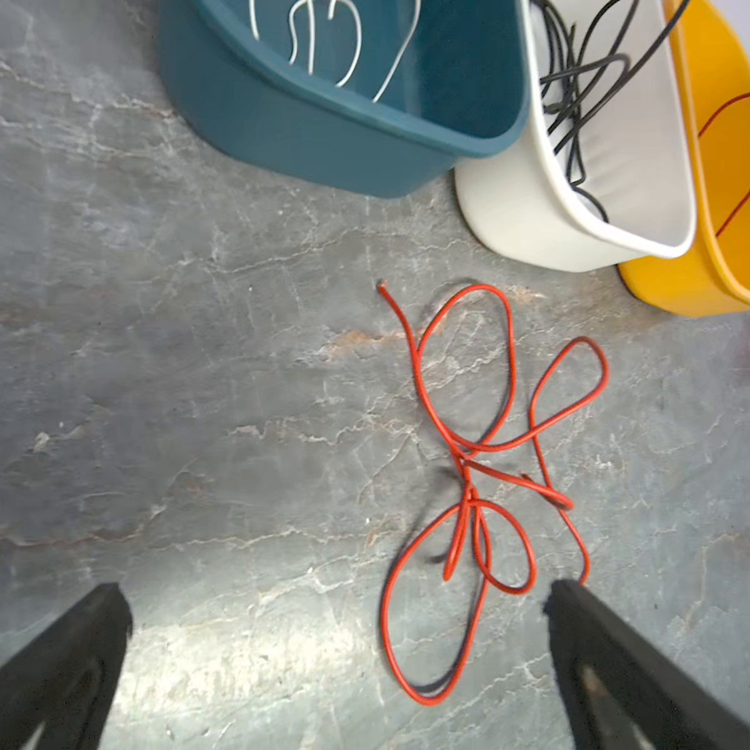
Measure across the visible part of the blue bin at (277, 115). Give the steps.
Physical size ≈ 15.4 cm
Edges: (170, 98), (527, 98)
Size in pixels = 527 - 170 = 357 px
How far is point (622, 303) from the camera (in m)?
0.340
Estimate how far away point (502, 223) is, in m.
0.234
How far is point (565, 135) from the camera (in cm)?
31.5
